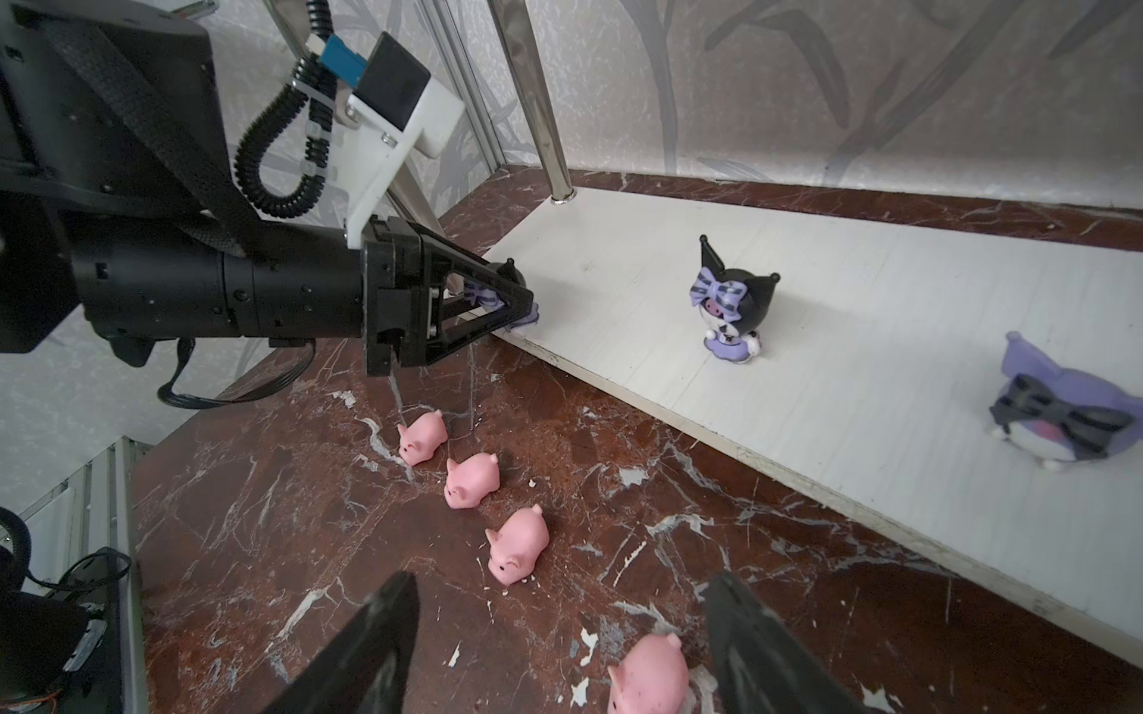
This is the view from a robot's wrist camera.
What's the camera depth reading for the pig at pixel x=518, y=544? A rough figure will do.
10 inches
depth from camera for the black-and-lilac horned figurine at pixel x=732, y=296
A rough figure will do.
8 inches
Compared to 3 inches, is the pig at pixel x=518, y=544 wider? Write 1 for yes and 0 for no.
0
